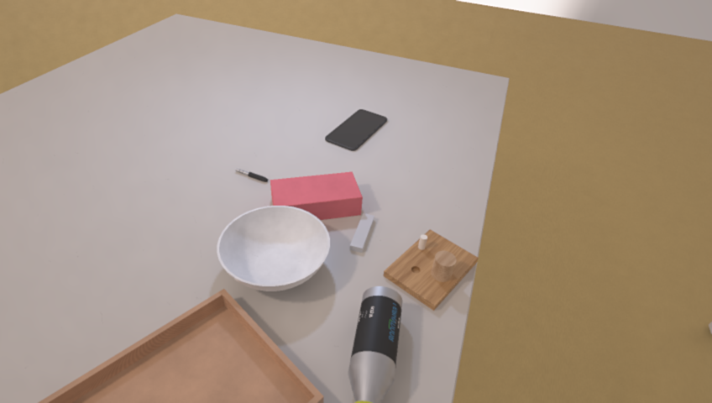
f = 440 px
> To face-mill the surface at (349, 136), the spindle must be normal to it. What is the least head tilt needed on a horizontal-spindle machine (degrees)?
90
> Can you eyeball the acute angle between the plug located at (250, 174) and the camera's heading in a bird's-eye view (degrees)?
68
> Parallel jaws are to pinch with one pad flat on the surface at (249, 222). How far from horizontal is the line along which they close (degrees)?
25
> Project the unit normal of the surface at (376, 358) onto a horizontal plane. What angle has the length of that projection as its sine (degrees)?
7
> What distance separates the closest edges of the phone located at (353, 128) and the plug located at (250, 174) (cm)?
17.4
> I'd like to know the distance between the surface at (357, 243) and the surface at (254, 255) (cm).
15.9
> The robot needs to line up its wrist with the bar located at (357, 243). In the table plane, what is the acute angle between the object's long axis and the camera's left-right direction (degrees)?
74
